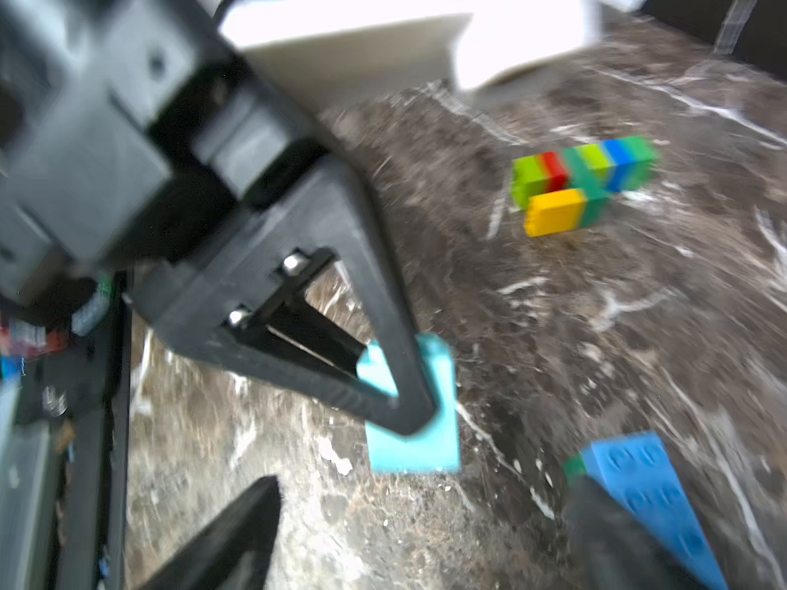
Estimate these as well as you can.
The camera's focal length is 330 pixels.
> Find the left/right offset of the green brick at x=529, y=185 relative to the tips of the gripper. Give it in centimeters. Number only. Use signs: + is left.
-9.3
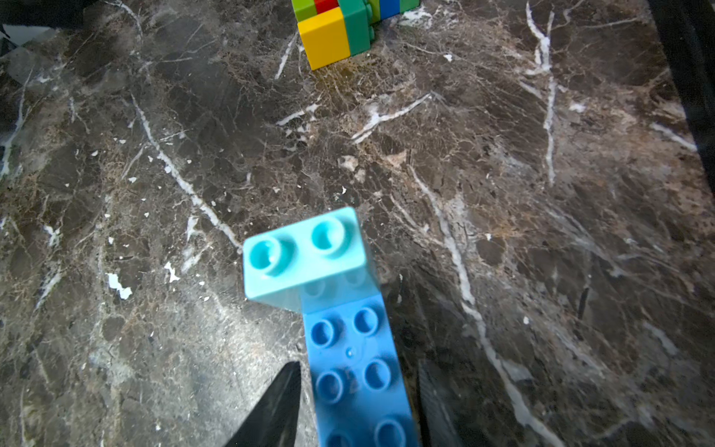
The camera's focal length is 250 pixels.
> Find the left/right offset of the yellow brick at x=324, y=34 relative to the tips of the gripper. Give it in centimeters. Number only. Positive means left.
2.7
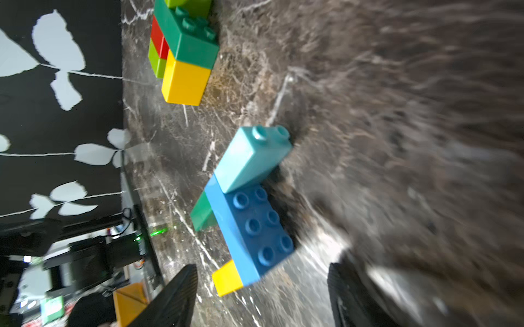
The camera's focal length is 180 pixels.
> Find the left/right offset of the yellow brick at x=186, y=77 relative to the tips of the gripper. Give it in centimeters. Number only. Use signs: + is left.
6.3
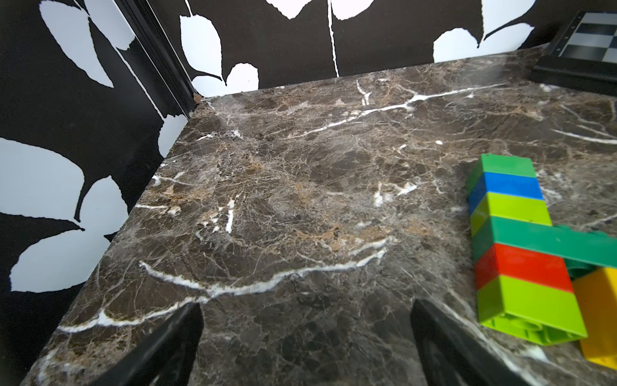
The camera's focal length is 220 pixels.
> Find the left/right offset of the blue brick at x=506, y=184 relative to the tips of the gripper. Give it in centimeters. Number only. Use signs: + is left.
-14.5
